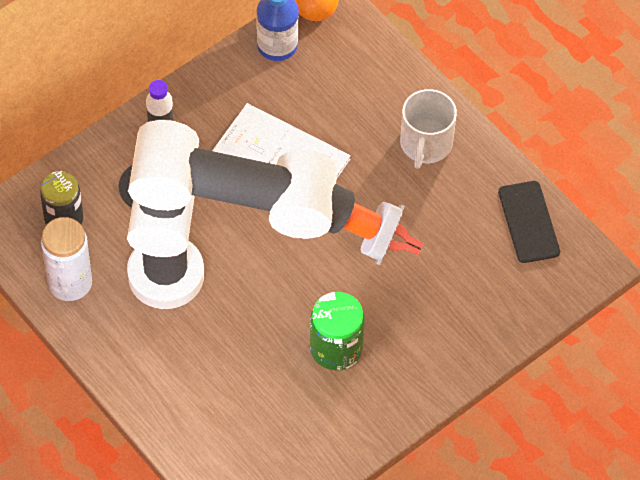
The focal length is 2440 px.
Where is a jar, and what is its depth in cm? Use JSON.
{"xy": [66, 259], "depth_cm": 378.0}
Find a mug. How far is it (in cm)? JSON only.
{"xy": [427, 126], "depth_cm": 407.3}
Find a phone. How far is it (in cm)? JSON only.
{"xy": [529, 221], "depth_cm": 397.8}
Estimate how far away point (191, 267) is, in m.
3.892
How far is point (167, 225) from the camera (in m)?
3.692
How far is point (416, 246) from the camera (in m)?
3.760
